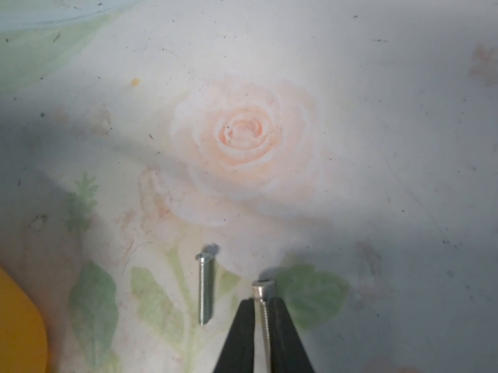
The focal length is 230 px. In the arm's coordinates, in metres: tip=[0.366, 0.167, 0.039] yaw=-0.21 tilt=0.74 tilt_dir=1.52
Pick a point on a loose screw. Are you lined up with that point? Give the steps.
Loose screw: at (204, 287)
Where the gripper would land if it went straight down: (263, 295)
Gap right in the picture ≈ -0.032 m
Gap up in the picture ≈ 0.002 m
Picture right, in the arm's axes = (cos(yaw), sin(yaw)) = (cos(-0.21), sin(-0.21)) = (0.978, -0.208)
Picture up, in the arm's axes = (-sin(yaw), cos(yaw)) = (0.208, 0.978)
Move = gap right × picture right + gap up × picture up = -0.032 × (0.978, -0.208) + 0.002 × (0.208, 0.978) = (-0.031, 0.009) m
Goal = tip + move = (0.366, 0.167) + (-0.031, 0.009) = (0.335, 0.176) m
Distance to move = √((-0.031)² + 0.009²) = 0.032 m
Lined up (within 0.02 m)? 0.032 ≥ 0.02, so no
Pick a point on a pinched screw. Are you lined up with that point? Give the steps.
Pinched screw: at (264, 288)
Where the gripper would land if it went straight down: (263, 295)
Gap right in the picture ≈ 0.001 m
Gap up in the picture ≈ 0.003 m
Picture right, in the arm's axes = (cos(yaw), sin(yaw)) = (cos(-0.21), sin(-0.21)) = (0.978, -0.208)
Picture up, in the arm's axes = (-sin(yaw), cos(yaw)) = (0.208, 0.978)
Move = gap right × picture right + gap up × picture up = 0.001 × (0.978, -0.208) + 0.003 × (0.208, 0.978) = (0.002, 0.003) m
Goal = tip + move = (0.366, 0.167) + (0.002, 0.003) = (0.368, 0.170) m
Distance to move = √(0.002² + 0.003²) = 0.004 m
Lined up (within 0.02 m)? 0.004 < 0.02, so yes
